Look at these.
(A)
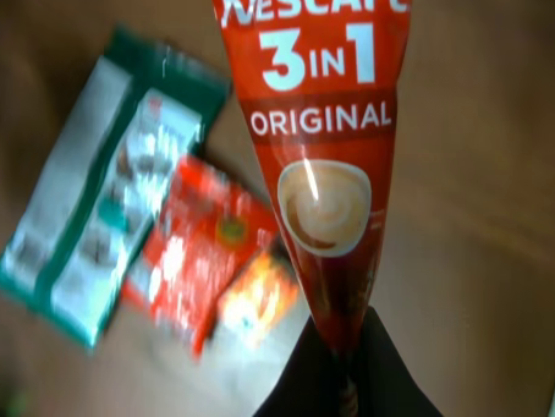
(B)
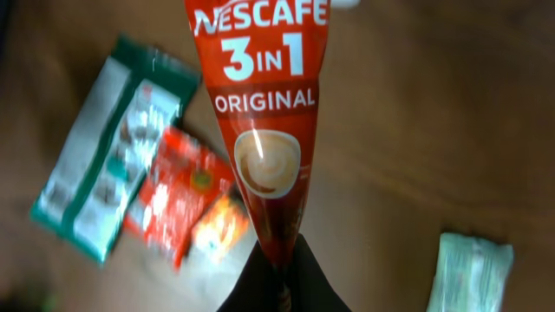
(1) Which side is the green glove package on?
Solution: Left.
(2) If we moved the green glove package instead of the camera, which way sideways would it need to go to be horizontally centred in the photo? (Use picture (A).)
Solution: Right.
